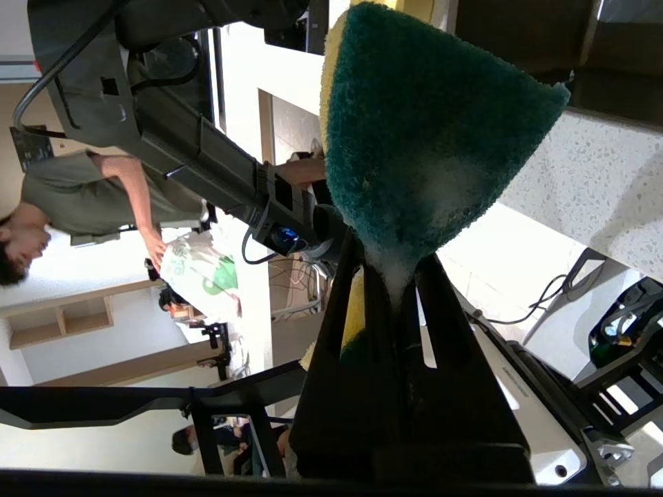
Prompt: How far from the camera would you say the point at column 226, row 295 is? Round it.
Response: About 174 cm

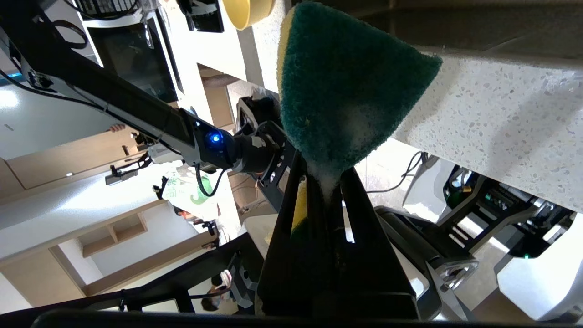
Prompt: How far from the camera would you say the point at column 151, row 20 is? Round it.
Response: About 118 cm

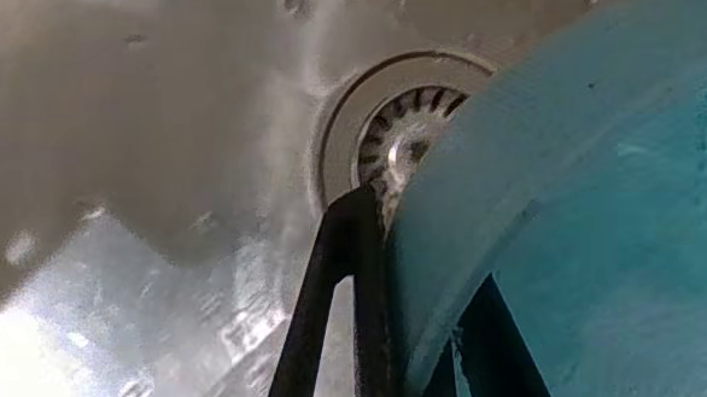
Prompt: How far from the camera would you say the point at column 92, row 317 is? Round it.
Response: About 33 cm

